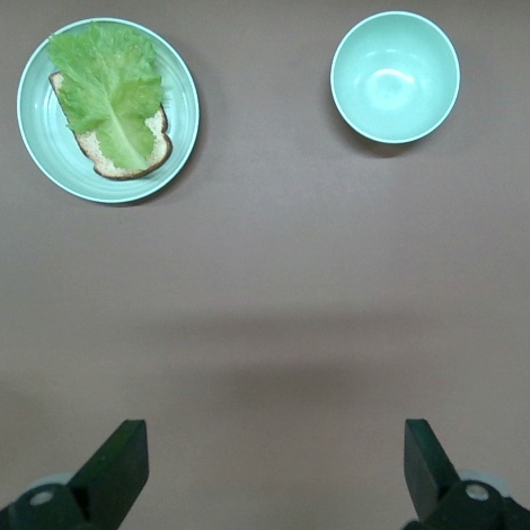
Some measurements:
- which way to nudge the arm for the green bowl at (395, 67), left or right
- Right
- In the direction the gripper is pointing, how far off is the green bowl at (395, 67), in centimeters? Roughly is fine. Write numbers in words.
- Thirty-five centimetres
- Up or down, going by the wrist camera, to point the end effector at the green bowl at (395, 67)?
- Up
